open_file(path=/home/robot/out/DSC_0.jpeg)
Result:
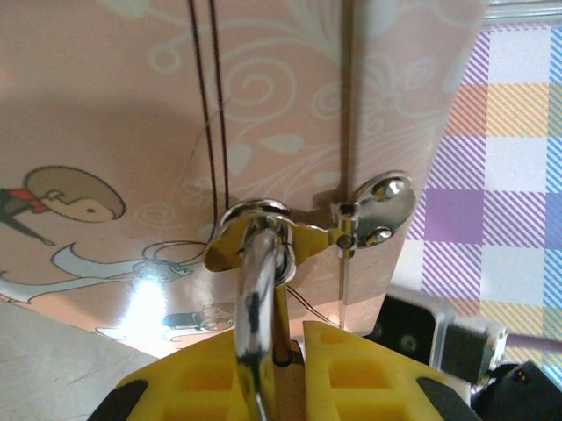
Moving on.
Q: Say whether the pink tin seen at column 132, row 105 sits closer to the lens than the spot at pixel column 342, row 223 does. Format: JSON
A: {"answer": true}
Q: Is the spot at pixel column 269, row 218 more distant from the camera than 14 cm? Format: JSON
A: {"answer": false}
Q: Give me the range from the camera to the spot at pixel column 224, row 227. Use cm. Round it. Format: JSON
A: {"answer_cm": 6}
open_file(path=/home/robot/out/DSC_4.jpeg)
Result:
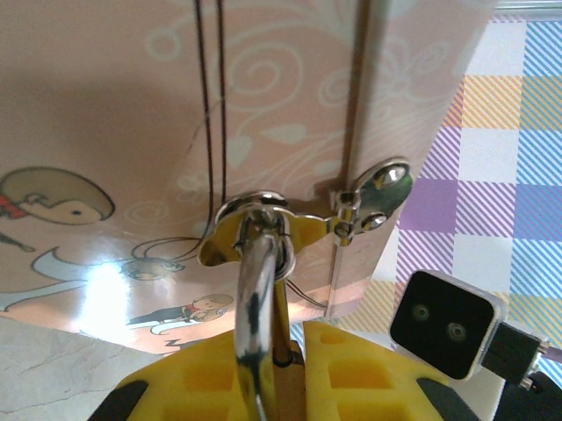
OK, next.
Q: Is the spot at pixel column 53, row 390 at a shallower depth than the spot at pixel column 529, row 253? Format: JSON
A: {"answer": true}
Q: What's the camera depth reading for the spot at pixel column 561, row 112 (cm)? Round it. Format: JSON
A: {"answer_cm": 54}
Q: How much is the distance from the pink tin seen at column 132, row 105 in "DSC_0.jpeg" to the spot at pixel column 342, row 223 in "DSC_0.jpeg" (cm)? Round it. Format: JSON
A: {"answer_cm": 4}
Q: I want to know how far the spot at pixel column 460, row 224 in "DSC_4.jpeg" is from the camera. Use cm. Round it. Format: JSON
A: {"answer_cm": 56}
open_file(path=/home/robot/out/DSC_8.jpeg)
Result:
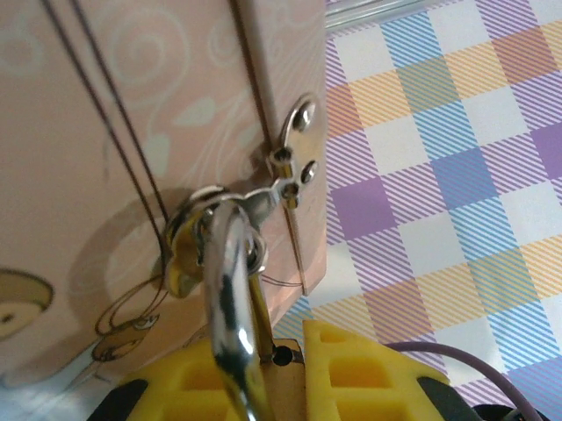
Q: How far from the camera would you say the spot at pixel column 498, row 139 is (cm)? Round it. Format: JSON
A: {"answer_cm": 58}
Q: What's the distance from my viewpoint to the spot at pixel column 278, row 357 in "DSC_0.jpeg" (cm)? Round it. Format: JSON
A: {"answer_cm": 8}
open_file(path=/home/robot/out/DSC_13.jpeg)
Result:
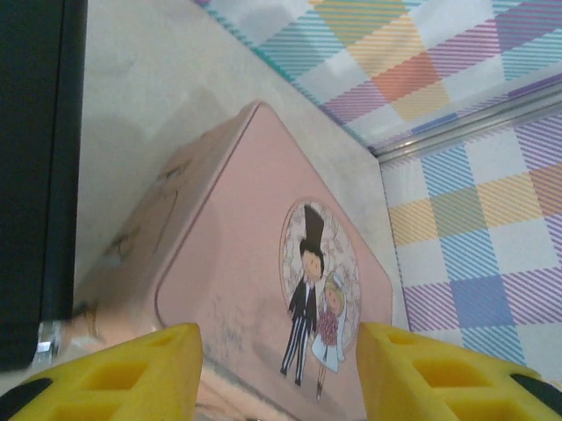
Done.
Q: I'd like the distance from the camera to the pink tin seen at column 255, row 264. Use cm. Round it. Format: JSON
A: {"answer_cm": 19}
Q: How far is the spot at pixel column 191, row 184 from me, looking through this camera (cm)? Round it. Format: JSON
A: {"answer_cm": 20}
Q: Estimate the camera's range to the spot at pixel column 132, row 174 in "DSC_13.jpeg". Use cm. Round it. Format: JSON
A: {"answer_cm": 24}
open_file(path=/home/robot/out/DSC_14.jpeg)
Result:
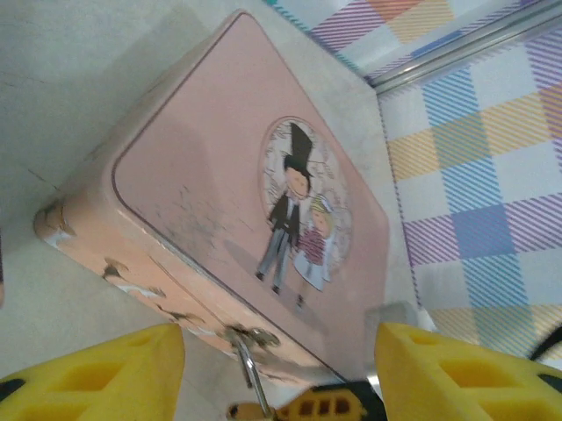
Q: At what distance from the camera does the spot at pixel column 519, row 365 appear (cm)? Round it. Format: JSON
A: {"answer_cm": 7}
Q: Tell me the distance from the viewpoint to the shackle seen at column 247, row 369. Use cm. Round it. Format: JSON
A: {"answer_cm": 20}
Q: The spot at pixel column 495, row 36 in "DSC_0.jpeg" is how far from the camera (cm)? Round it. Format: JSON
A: {"answer_cm": 57}
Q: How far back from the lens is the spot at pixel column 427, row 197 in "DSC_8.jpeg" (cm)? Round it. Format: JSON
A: {"answer_cm": 57}
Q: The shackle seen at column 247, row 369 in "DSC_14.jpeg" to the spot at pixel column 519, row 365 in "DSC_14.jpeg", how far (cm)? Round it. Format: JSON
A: {"answer_cm": 16}
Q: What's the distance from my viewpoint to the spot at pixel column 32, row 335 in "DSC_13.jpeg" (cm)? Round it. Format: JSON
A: {"answer_cm": 12}
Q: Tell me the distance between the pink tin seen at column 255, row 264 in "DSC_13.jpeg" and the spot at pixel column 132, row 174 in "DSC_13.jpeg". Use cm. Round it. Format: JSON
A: {"answer_cm": 12}
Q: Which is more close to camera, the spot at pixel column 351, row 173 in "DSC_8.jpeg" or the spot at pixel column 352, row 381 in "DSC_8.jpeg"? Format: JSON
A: {"answer": "spot at pixel column 352, row 381 in \"DSC_8.jpeg\""}
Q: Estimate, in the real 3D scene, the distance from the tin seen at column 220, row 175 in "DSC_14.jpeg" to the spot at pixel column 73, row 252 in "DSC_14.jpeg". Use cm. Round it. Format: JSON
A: {"answer_cm": 9}
